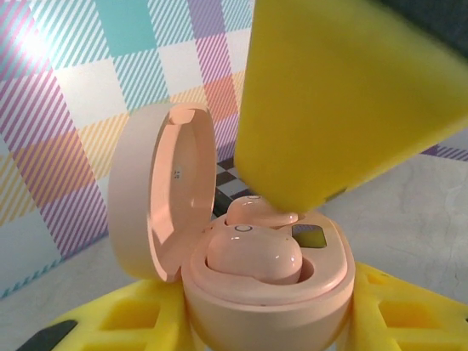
Question: What's the range from the camera to the seated earbud seen at column 265, row 255? Roughly is fine.
Answer: Depth: 3 in.

Question: Give me the depth of the pink charging case. Roughly is fine.
Answer: That's 2 in.

